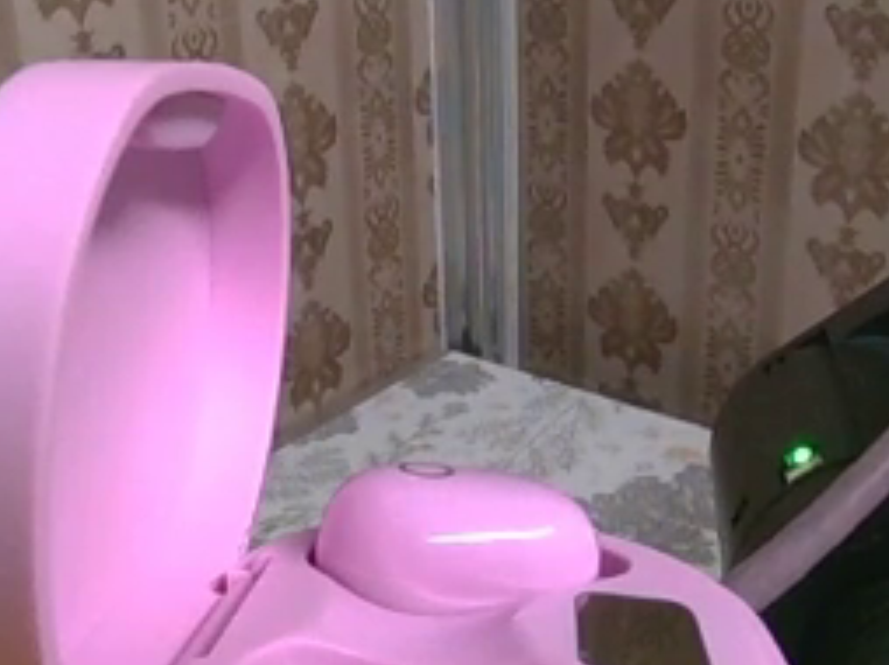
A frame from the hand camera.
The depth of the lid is 9.8 cm.
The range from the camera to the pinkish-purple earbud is 9.6 cm.
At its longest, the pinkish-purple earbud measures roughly 2.0 cm.
